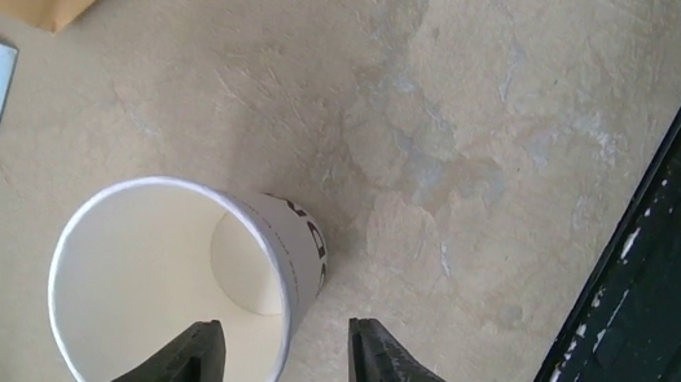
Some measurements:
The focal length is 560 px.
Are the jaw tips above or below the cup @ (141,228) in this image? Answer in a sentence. The jaw tips appear below the cup @ (141,228) in the image.
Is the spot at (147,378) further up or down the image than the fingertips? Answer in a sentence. The spot at (147,378) is further down in the image.
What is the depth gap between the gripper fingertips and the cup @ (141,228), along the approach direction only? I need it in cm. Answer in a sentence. Projected onto the approach axis, the distance from the fingertips to the cup @ (141,228) comes to 7.0 centimeters.
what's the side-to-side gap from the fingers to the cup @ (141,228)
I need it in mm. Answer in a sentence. The lateral offset of the cup @ (141,228) from the gripper fingertips is 61 millimeters left.
